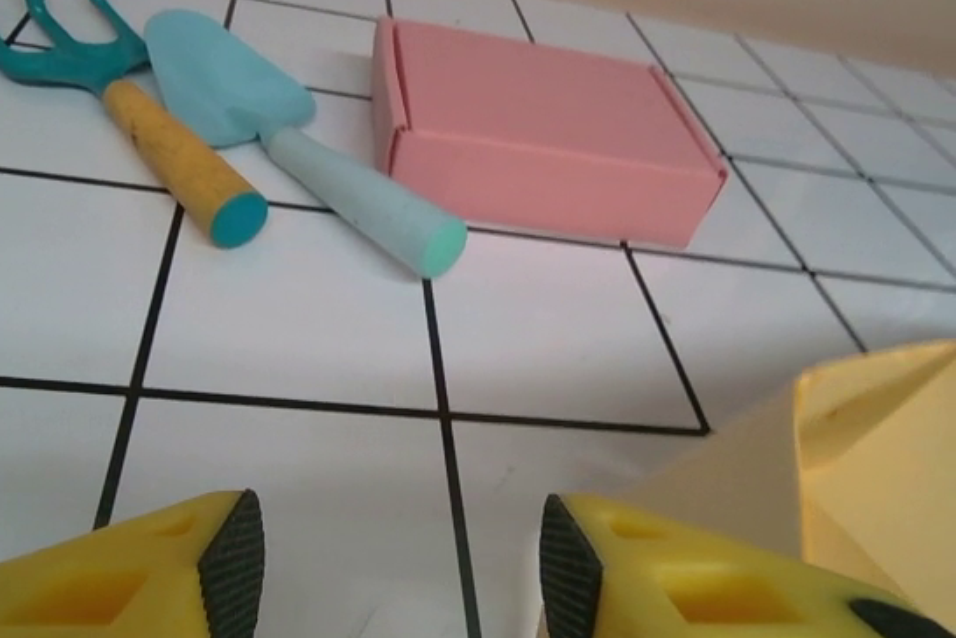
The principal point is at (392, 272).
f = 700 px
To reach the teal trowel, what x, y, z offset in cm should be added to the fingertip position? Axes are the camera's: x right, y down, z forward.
(-8.3, -12.2, 23.1)
